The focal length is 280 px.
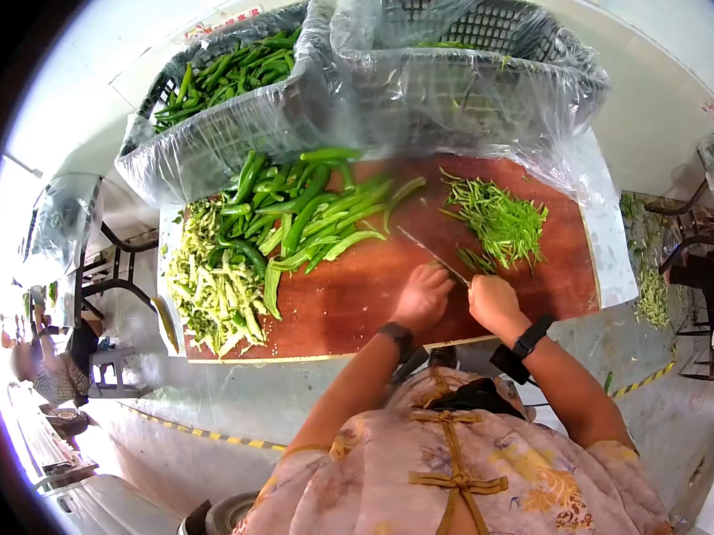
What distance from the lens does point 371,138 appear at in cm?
49.2

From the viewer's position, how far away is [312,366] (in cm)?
122.5

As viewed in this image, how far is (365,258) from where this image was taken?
0.53m

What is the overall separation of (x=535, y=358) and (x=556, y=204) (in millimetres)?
405

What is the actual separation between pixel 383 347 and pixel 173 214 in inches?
25.52

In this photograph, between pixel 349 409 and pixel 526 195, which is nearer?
pixel 349 409

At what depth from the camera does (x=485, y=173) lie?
523 millimetres

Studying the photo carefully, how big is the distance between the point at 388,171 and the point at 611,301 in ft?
2.02

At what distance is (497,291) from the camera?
0.37m

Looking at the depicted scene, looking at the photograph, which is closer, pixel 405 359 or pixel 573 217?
pixel 405 359

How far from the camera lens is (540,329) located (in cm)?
31.3

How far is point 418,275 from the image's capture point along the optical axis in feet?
1.56

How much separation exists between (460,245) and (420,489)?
440 mm

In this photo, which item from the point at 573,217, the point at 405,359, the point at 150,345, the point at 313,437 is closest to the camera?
the point at 313,437

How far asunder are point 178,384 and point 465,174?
1.73 meters

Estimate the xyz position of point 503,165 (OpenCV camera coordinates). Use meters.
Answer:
(0.319, -0.236, 0.523)

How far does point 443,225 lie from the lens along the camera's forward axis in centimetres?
51.6

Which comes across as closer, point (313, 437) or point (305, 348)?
point (313, 437)

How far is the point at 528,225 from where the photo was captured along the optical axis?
1.552 feet

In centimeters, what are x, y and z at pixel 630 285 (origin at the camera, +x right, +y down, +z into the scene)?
(67.9, 3.5, 43.1)

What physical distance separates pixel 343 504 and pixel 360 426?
9.7 cm

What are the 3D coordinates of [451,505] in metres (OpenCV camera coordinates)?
(0.059, 0.172, 0.133)

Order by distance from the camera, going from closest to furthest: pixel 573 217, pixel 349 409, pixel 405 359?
pixel 349 409
pixel 405 359
pixel 573 217
